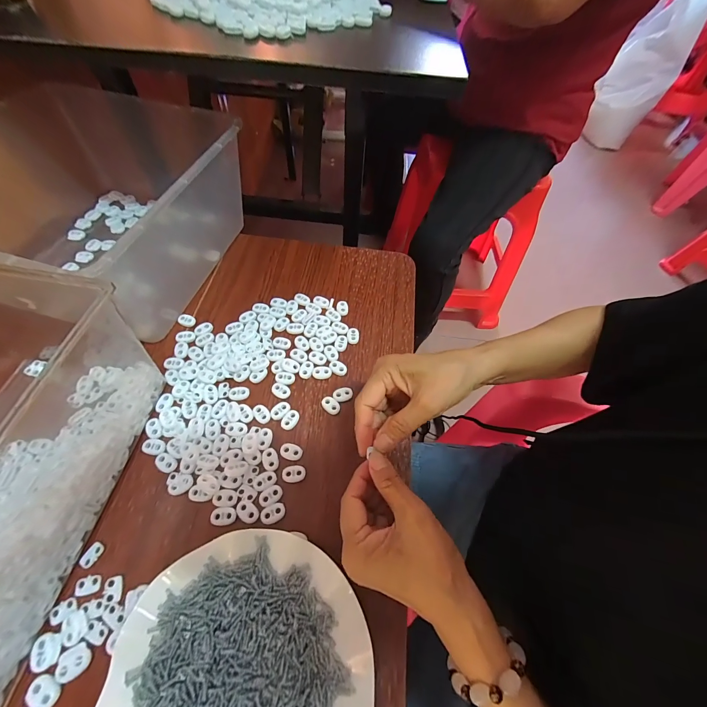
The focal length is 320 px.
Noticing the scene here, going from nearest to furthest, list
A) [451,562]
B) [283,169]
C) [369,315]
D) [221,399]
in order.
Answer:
[451,562]
[221,399]
[369,315]
[283,169]

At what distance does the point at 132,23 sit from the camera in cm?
50.5

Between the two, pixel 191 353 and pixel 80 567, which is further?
pixel 191 353

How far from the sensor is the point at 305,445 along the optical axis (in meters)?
0.335

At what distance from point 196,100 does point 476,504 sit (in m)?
0.753

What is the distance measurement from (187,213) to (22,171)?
216 millimetres

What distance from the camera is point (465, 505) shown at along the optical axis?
0.408m

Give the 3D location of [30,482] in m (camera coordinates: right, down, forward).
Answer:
(-0.290, 0.116, 0.287)

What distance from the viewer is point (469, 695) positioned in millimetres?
202

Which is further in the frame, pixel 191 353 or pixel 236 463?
pixel 191 353

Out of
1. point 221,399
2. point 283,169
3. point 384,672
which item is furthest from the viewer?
point 283,169

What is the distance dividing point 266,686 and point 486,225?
743 mm

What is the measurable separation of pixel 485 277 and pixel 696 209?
3.382ft

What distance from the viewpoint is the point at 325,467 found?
328 millimetres

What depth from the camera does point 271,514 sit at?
11.72 inches

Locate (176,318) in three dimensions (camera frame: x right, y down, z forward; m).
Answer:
(-0.225, -0.044, 0.407)

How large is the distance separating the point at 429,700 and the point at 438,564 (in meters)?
0.224

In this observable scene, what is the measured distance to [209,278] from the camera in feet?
1.485

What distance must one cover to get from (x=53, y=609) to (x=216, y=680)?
0.149 metres

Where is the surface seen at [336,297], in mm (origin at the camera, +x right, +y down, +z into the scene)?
(-24, -78, 446)

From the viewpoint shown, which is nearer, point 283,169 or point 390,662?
point 390,662

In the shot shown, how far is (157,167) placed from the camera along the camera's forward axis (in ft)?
1.744

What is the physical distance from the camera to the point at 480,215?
66.1 centimetres
